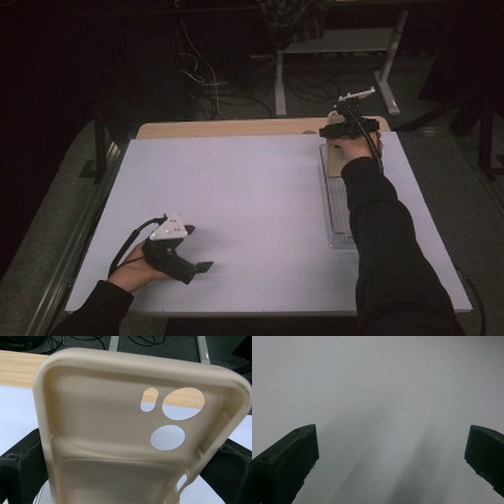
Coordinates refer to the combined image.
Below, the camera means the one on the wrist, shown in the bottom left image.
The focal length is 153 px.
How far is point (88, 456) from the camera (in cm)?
8.1
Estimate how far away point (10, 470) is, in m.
0.058
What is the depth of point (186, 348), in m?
1.256
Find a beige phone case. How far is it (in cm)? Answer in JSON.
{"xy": [112, 441], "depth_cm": 7.5}
